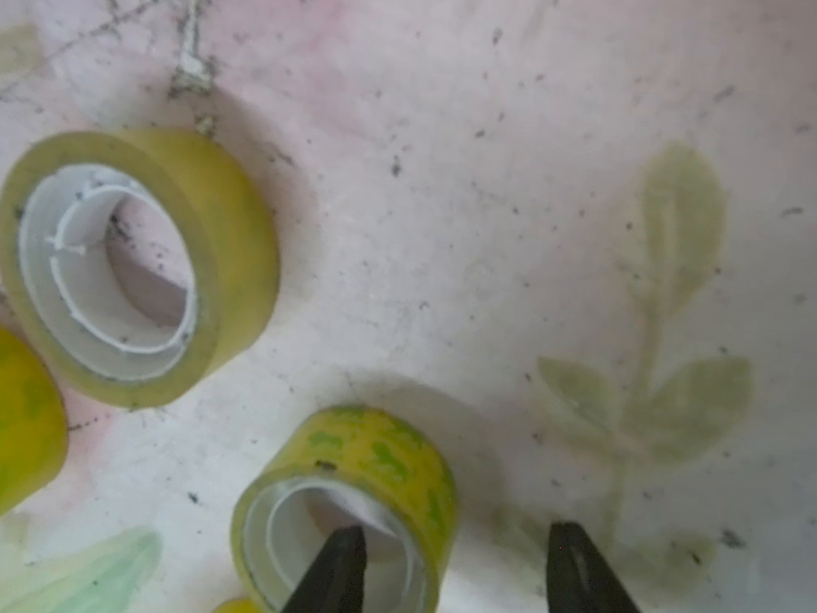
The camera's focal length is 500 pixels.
The lateral correction needed for the tape roll seen at (131, 334) is to the left.
The remaining forward travel before the fingers are even with the tape roll seen at (131, 334) is 18 millimeters.
Per the wrist feed, pointing the jaws at the tape roll seen at (131, 334) needs a move up.
